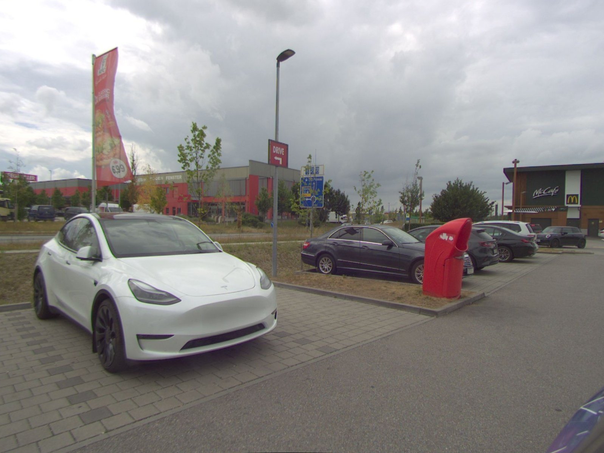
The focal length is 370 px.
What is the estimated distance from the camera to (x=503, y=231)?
50.1ft

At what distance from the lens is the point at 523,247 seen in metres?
14.8

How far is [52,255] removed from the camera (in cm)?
536

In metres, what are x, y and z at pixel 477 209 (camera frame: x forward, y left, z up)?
(51.37, -23.67, 2.26)

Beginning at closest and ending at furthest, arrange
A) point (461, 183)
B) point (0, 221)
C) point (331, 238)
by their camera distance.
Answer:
point (331, 238)
point (0, 221)
point (461, 183)

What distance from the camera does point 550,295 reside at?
7924 millimetres

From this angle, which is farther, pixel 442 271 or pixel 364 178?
pixel 364 178

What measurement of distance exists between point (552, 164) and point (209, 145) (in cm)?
5348

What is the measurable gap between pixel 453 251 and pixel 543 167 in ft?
179

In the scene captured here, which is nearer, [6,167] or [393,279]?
[393,279]

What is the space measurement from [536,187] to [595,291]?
175 ft

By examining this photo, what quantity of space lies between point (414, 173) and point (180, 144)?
2124 centimetres

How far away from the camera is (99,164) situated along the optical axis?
1159cm

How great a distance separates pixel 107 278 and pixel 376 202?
19530mm

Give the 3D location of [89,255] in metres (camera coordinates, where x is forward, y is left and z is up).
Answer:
(4.20, 2.42, -0.32)

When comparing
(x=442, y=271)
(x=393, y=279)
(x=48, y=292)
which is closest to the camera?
(x=48, y=292)

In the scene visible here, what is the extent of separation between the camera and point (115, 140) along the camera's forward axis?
1117cm

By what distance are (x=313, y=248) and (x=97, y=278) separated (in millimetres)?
7595

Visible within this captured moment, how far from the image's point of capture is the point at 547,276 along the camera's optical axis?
35.4 feet

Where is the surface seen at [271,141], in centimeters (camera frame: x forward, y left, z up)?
(1005, 83, 220)

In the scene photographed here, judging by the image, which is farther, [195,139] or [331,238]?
[195,139]

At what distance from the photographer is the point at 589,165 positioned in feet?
162

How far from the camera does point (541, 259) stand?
15903mm
